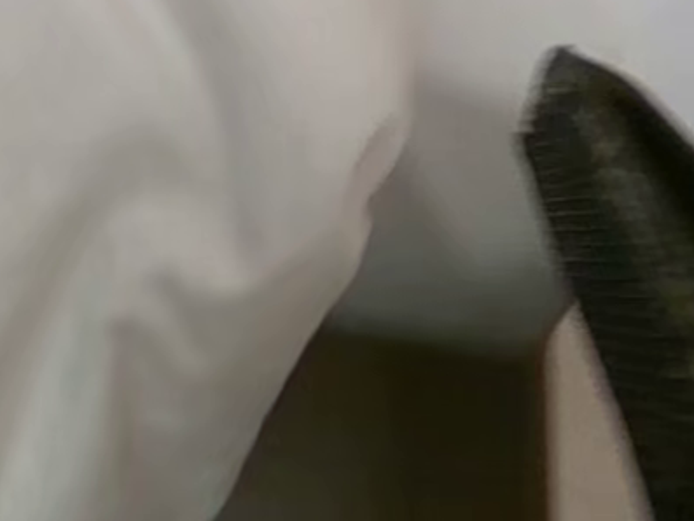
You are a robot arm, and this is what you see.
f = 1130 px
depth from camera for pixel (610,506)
The depth is 37 cm.
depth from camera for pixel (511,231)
The depth is 41 cm.
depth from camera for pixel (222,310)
The depth is 28 cm.
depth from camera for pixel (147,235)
The depth is 28 cm.
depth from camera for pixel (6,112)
The depth is 26 cm.
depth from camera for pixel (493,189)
The depth is 39 cm.
